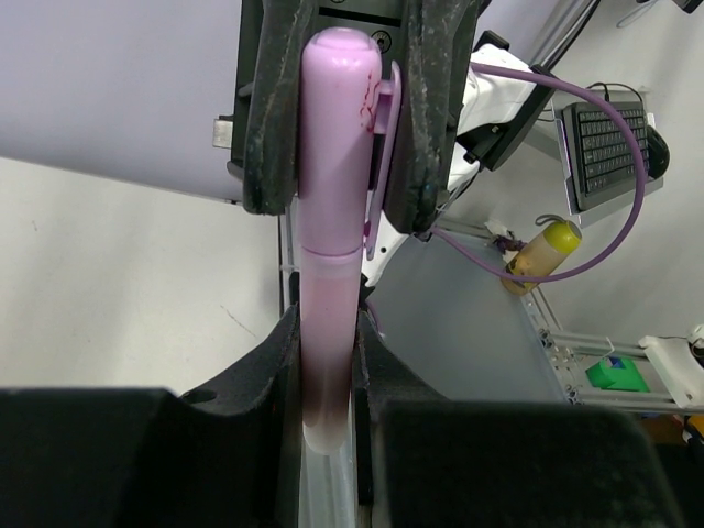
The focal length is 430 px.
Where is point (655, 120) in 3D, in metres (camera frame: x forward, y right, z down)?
(0.897, 0.642, -0.309)

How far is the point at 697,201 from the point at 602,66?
592 millimetres

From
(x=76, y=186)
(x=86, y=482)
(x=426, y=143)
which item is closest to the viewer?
(x=86, y=482)

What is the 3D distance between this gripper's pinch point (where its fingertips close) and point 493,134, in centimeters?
38.6

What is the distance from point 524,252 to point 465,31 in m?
0.80

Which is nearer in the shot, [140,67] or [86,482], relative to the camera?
[86,482]

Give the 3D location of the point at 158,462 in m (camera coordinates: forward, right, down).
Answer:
(0.039, -0.017, 0.018)

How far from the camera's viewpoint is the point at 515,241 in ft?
3.31

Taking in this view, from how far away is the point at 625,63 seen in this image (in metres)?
0.78

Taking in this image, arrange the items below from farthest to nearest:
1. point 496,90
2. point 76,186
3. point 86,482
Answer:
point 76,186
point 496,90
point 86,482

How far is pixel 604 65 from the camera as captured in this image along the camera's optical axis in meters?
0.78

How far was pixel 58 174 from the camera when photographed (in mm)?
640

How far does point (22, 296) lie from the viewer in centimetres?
50.5

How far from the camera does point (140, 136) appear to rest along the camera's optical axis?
2.196 feet

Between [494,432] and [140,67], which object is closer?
[494,432]

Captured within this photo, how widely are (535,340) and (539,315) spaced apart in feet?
0.23

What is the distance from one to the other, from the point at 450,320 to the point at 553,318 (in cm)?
26.8

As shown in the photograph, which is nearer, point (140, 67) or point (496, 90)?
point (496, 90)

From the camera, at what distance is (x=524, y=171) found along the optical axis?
95.7 cm

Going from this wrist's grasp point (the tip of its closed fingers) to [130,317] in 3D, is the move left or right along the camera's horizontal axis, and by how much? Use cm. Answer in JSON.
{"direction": "left", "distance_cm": 27.2}

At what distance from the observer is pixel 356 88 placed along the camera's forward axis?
7.9cm

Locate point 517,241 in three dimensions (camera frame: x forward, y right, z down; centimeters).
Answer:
(101.7, 39.6, -6.0)

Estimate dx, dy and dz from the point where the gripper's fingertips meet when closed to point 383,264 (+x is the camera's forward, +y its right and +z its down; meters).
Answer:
(0.357, 0.044, -0.020)

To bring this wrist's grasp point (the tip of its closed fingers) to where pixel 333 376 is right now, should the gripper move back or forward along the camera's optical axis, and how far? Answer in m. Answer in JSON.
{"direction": "back", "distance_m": 0.031}

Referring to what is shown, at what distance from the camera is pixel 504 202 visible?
102.3 centimetres

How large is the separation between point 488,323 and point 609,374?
0.854 ft

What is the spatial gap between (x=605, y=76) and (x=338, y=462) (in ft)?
2.68
